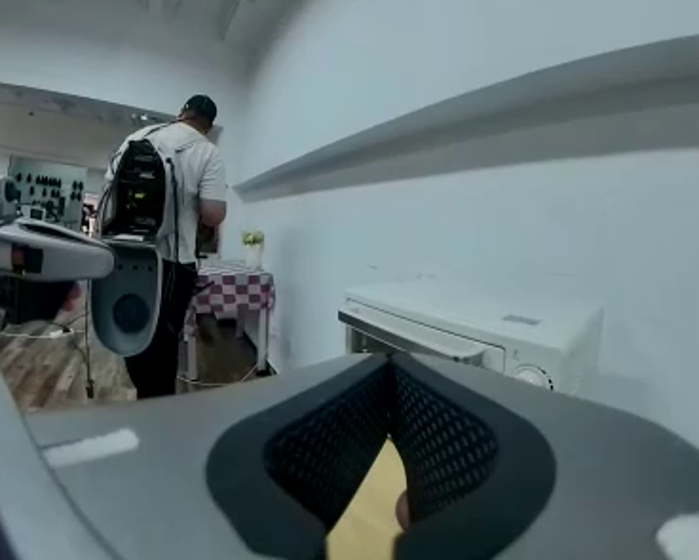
[INFO] the spot at pixel x=278, y=371 depth: 2.1m
[INFO] camera range to the spot at pixel x=280, y=287: 2.1m
[INFO] depth of the spot at pixel x=287, y=57: 1.7m
[INFO] distance the spot at pixel x=513, y=331 to the spot at pixel x=454, y=139: 0.7m
[INFO] camera-to-spot at pixel x=544, y=352 distance: 0.3m
[INFO] distance camera to the spot at pixel x=513, y=331: 0.3m
